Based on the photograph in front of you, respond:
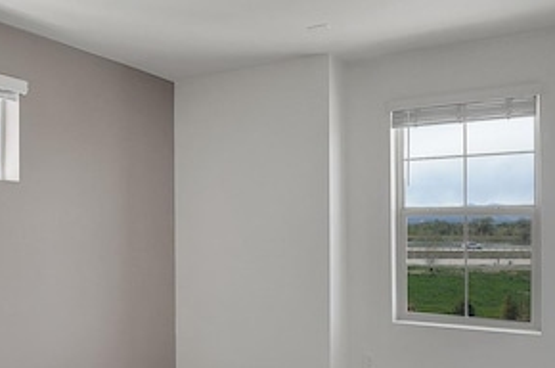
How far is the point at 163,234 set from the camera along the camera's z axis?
16.3 ft

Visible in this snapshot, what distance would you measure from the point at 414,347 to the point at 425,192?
1096 millimetres

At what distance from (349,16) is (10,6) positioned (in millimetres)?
1944

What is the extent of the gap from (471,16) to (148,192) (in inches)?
100

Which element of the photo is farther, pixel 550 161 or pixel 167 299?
pixel 167 299

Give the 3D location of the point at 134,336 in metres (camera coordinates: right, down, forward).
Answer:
(-1.10, 1.17, 4.56)

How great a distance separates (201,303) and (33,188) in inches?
69.9

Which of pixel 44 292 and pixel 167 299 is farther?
pixel 167 299

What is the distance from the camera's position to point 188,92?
5115 mm

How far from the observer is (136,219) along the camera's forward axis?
15.3 feet

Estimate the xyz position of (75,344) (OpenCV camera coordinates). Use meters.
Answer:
(-1.38, 1.09, 4.01)

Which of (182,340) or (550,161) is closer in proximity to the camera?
(550,161)

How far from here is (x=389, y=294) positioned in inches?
179

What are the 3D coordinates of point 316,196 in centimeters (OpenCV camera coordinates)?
(26, 10, 452)

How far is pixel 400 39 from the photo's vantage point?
4.31m

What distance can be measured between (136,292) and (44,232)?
3.37 ft

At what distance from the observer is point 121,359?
4.41 meters

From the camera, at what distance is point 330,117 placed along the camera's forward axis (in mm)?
4530

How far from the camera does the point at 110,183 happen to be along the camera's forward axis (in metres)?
4.42

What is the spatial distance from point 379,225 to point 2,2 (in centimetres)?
289

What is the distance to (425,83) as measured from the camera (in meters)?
4.55
